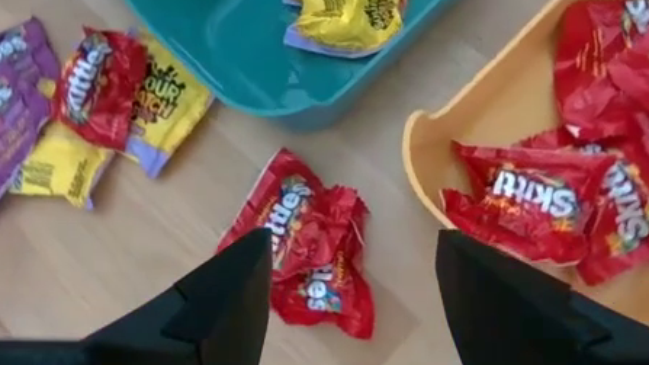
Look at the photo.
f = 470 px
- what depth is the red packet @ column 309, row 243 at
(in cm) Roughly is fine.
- 25 centimetres from the camera.
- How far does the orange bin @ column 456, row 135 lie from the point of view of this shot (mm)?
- It's 262 millimetres away.
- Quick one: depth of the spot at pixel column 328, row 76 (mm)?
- The depth is 291 millimetres.
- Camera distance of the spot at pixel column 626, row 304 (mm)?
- About 239 millimetres.
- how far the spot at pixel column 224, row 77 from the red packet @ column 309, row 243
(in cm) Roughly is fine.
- My estimate is 12 centimetres.
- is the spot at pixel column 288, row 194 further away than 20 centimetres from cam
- yes
